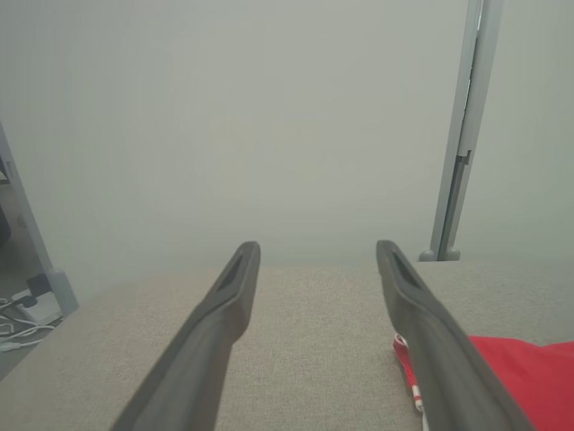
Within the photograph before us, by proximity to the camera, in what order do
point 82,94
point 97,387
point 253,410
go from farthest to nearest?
point 82,94 → point 97,387 → point 253,410

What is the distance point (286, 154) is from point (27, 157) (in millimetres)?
548

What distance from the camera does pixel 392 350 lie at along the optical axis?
0.279 m

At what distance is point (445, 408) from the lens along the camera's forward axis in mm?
54

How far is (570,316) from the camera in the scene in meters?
0.300

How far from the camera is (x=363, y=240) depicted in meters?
0.736

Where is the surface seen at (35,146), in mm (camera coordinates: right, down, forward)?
(-523, -143, 658)

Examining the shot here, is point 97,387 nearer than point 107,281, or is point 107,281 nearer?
point 97,387

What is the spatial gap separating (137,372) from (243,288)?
28.2cm

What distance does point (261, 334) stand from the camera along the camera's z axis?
1.060 feet

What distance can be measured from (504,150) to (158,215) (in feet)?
2.762

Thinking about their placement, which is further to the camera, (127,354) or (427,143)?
(427,143)

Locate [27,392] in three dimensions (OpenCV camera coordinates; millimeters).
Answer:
(-249, 170, 286)

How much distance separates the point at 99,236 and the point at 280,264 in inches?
16.96

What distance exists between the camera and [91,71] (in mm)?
610

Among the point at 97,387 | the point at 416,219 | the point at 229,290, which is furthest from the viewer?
the point at 416,219

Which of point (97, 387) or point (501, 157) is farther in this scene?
point (501, 157)

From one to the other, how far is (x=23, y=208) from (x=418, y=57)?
934mm

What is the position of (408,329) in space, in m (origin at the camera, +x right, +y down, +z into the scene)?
(0.033, 0.031, 0.075)

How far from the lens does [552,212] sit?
69.7cm

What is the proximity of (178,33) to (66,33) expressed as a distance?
20.7cm

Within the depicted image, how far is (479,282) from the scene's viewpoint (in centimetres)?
38.3

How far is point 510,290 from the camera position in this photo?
0.357 meters
